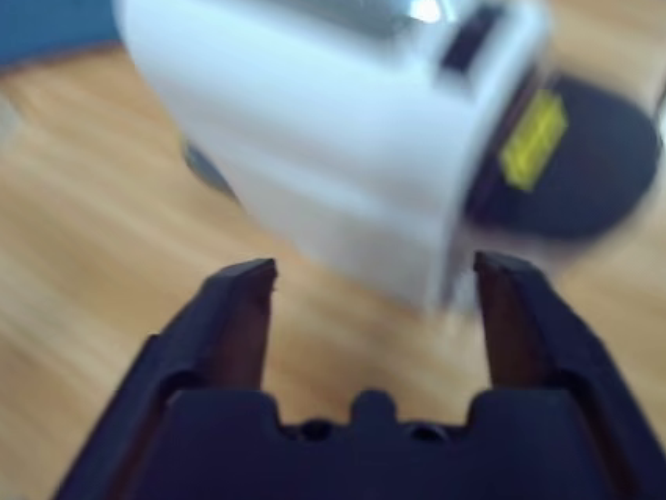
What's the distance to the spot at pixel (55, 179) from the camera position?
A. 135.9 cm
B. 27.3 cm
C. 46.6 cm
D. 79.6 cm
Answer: C
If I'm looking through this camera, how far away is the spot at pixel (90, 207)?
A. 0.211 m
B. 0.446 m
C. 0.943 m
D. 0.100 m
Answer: B
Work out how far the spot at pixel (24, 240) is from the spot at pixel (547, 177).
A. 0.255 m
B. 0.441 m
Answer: B
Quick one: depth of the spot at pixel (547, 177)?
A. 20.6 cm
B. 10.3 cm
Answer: A
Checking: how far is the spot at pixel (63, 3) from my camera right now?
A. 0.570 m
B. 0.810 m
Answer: A
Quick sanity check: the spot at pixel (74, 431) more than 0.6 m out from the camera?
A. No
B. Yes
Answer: A
